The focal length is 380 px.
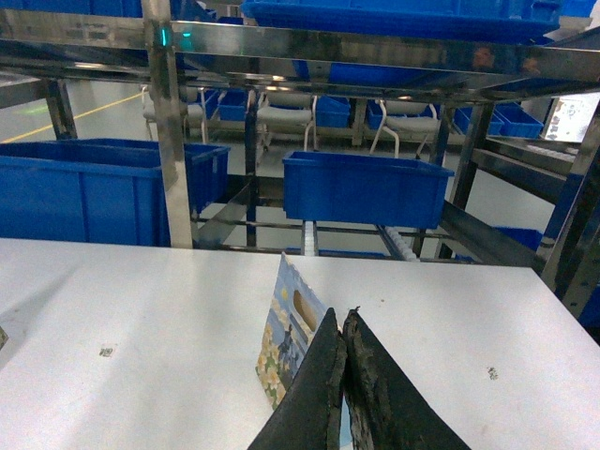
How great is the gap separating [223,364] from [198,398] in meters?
0.050

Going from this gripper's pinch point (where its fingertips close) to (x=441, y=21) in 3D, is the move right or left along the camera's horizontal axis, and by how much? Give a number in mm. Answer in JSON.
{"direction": "right", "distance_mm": 161}

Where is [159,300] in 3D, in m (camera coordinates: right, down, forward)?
(-0.207, 0.096, 0.530)

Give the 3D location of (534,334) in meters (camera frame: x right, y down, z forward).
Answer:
(0.317, 0.141, 0.518)

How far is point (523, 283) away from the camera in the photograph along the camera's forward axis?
25.33 inches

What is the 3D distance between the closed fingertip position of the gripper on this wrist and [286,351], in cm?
28.0

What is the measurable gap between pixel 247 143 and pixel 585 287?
39.72 inches

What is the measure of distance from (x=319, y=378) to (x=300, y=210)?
100.0cm

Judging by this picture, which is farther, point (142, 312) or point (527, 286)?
point (527, 286)

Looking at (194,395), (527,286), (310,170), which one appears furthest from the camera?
(310,170)

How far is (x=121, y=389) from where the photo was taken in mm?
398

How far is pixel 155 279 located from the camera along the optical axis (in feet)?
1.873

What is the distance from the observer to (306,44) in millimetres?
483

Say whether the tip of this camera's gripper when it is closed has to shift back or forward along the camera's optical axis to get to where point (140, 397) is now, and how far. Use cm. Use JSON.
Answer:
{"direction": "forward", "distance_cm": 29.0}

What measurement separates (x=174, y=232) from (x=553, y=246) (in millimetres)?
671

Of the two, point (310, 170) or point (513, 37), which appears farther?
point (310, 170)

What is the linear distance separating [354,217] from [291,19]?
0.650 metres

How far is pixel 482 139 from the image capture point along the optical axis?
1.203m

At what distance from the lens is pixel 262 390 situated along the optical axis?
0.406 m

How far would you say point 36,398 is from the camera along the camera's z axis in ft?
1.257

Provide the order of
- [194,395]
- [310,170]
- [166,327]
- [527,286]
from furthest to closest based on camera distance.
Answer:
[310,170], [527,286], [166,327], [194,395]

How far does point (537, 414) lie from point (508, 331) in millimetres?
130

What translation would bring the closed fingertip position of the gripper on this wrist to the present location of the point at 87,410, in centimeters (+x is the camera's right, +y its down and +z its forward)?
(-22.8, 15.5, 27.4)

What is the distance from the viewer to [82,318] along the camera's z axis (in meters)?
0.488

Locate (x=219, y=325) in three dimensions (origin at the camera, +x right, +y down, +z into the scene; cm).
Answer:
(-11.3, 12.2, 49.1)

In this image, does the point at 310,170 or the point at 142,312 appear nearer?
the point at 142,312

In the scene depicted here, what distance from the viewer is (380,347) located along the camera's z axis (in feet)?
0.269
